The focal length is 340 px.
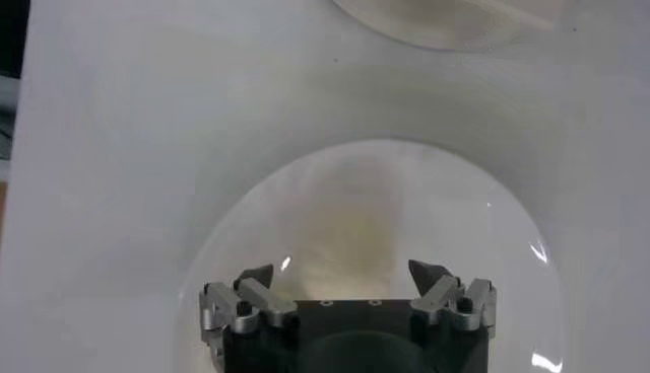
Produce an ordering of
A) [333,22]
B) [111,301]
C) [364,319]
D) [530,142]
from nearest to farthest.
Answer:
[364,319] → [111,301] → [333,22] → [530,142]

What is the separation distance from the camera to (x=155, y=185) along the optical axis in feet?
0.80

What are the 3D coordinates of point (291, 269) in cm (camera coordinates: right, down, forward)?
(-2.7, 5.8, 25.3)

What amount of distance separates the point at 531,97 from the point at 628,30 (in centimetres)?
12.2

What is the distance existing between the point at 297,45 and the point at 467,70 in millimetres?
147

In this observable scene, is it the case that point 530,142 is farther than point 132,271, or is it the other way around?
point 530,142

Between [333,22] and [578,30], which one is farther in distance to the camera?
[578,30]

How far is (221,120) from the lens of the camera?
253 millimetres

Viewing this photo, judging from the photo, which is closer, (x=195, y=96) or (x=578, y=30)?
(x=195, y=96)

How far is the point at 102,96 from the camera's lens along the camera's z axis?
0.24 meters

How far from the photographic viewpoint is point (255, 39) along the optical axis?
0.844 feet

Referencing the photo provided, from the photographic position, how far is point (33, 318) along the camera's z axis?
0.759ft

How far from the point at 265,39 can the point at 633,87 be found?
0.34 metres

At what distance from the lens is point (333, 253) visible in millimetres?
259

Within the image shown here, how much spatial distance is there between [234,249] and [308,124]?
111mm

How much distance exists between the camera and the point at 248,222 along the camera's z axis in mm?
242

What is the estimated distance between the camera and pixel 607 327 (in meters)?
0.31

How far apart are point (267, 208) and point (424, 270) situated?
0.12m

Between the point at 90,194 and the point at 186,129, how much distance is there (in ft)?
0.27

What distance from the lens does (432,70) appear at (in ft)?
0.92

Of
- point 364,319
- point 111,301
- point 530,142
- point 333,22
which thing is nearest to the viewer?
point 364,319

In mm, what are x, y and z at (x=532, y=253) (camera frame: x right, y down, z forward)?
(169, 51, 274)

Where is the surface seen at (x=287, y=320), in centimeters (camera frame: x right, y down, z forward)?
(-1.8, 5.7, 14.8)
